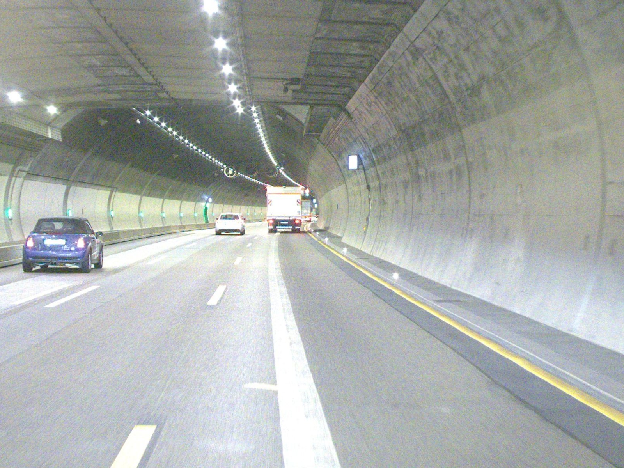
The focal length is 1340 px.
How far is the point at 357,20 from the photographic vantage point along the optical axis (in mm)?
24360

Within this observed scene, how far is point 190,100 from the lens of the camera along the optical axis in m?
45.2

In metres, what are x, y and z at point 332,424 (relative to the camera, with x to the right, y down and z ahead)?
(0.15, 1.39, 9.86)

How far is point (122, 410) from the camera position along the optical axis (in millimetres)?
10488

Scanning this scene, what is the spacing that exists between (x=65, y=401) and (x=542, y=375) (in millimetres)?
4649

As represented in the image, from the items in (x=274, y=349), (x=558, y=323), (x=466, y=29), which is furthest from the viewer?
(x=466, y=29)

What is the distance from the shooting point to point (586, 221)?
1662 cm

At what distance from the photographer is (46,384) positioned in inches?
471

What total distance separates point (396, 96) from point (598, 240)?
58.0 ft

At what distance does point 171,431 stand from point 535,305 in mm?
10025

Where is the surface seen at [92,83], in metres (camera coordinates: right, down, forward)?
(-6.34, -4.31, 38.46)

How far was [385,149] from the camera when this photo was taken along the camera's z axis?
4295 cm

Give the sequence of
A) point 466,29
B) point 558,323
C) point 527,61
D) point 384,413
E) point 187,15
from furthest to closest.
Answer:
point 187,15 > point 466,29 > point 527,61 > point 558,323 > point 384,413

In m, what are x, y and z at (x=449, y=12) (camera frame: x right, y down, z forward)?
(2.17, -3.48, 21.10)

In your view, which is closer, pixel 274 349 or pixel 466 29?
pixel 274 349

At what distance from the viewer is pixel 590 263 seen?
52.7 feet

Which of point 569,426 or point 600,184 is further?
point 600,184

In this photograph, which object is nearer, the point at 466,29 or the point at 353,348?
the point at 353,348

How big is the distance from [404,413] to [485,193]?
1472cm

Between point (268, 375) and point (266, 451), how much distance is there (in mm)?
3931

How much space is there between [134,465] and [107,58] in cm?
2540

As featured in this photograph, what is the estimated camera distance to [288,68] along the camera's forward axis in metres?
33.4

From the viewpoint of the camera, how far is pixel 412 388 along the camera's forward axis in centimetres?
1185
